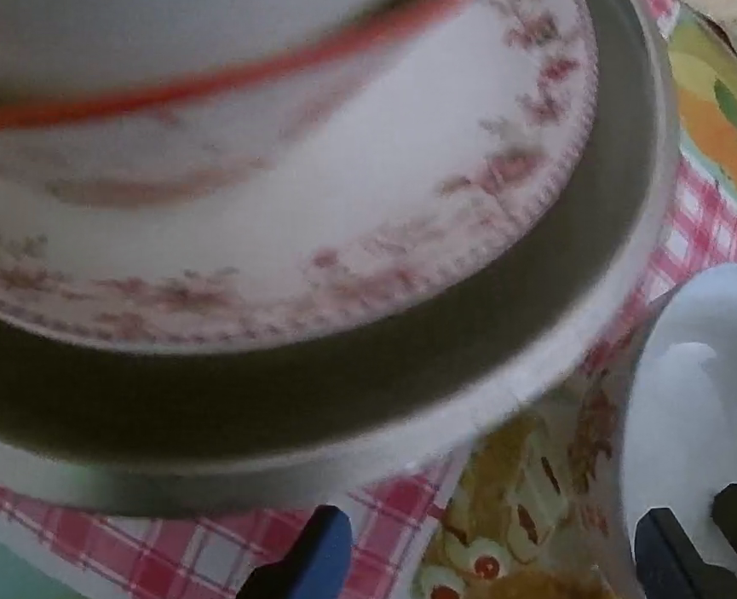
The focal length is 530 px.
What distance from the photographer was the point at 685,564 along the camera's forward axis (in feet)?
0.23

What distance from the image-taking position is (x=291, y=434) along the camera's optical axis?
76mm

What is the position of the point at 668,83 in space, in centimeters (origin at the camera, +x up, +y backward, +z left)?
(6.5, -12.2, -8.0)

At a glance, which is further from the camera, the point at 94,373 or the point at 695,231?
the point at 695,231

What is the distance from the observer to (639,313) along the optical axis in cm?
17.0

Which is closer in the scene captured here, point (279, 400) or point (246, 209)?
point (279, 400)

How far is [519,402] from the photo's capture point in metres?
0.09

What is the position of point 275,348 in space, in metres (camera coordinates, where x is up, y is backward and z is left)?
(-0.007, -0.084, 0.015)

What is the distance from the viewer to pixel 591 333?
9.4 centimetres

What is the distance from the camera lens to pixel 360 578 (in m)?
0.13

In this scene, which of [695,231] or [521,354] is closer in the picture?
[521,354]

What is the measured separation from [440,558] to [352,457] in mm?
80

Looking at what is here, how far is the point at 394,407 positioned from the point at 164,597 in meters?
0.09

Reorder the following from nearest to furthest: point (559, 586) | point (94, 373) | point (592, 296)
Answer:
point (94, 373), point (592, 296), point (559, 586)

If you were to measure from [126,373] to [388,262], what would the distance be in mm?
51

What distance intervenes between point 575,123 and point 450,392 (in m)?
0.07

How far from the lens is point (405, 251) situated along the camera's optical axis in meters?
0.10

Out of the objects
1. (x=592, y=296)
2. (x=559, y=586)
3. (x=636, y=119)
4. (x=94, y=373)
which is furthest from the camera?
(x=559, y=586)

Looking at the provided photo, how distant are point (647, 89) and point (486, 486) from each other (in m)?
0.12

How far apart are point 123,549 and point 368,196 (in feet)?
0.35

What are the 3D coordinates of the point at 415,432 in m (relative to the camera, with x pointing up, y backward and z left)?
(-0.021, -0.080, -0.007)

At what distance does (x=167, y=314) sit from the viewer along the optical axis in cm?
8.4

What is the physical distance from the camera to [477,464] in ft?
0.47
